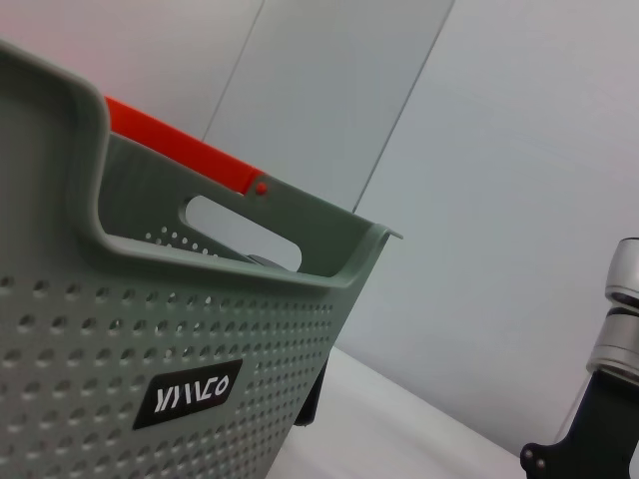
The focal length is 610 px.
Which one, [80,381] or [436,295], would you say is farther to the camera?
[436,295]

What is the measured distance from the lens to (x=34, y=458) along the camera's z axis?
6.98 inches

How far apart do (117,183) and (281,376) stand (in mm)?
235

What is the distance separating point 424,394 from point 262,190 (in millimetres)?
504

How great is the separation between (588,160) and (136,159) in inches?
23.24

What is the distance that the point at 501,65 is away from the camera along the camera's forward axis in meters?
0.85

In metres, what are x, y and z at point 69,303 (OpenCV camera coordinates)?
(-0.066, 0.017, 0.166)

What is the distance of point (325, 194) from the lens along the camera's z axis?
918 mm

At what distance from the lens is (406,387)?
2.782 ft

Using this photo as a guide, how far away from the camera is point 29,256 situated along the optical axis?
0.15 m

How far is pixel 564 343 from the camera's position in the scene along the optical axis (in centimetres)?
77.6

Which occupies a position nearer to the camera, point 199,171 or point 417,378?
point 199,171

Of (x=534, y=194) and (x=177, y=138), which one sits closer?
(x=177, y=138)

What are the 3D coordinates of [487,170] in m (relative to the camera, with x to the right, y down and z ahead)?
(0.240, -0.100, 0.841)

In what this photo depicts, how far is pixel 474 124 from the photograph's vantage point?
2.810 ft

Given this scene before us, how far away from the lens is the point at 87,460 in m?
0.20

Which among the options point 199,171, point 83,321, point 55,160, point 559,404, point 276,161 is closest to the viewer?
point 55,160

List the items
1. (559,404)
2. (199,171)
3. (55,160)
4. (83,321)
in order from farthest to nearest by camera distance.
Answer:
(559,404)
(199,171)
(83,321)
(55,160)

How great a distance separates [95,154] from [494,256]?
743mm

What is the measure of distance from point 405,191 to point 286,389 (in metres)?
0.60

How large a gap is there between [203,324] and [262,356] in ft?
0.19

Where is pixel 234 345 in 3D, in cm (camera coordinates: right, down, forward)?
(-3.2, 4.2, 24.8)

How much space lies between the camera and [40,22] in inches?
18.22
